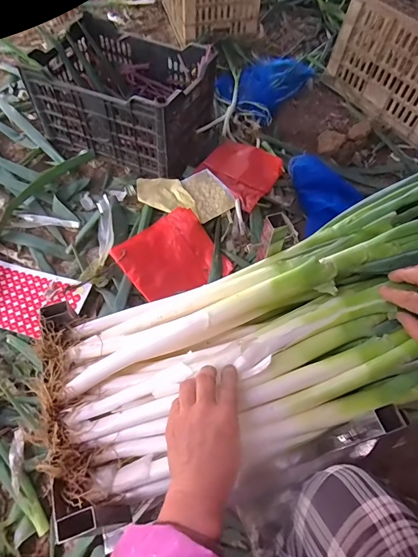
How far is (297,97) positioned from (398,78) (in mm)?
348

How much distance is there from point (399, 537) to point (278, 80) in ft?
4.548

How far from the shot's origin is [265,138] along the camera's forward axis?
117.3 centimetres

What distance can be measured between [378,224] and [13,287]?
82.0 cm

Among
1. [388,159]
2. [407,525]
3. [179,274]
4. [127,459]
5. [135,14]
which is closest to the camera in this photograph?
[407,525]

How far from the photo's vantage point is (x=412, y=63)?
3.706 feet

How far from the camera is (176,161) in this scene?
105.6 centimetres

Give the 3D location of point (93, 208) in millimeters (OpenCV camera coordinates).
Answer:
(-341, -206, 1039)

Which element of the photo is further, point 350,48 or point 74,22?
point 350,48

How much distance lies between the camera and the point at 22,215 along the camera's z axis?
987 mm

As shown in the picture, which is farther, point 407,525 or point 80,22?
point 80,22

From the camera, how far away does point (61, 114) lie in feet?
3.389

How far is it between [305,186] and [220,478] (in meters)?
0.919

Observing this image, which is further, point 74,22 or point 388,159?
point 388,159

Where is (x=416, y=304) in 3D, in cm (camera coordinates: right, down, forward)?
(23.1, 2.8, 39.2)

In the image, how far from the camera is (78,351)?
1.587 ft

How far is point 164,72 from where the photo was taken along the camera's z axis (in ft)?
3.648

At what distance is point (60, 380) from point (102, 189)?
0.745 metres

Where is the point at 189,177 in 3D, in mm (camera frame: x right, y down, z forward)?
(-56, -295, 1034)

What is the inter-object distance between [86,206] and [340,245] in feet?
2.600

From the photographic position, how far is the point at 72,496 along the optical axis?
1.313ft

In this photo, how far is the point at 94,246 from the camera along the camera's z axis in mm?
938

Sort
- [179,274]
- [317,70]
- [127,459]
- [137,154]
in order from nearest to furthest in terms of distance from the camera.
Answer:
1. [127,459]
2. [179,274]
3. [137,154]
4. [317,70]
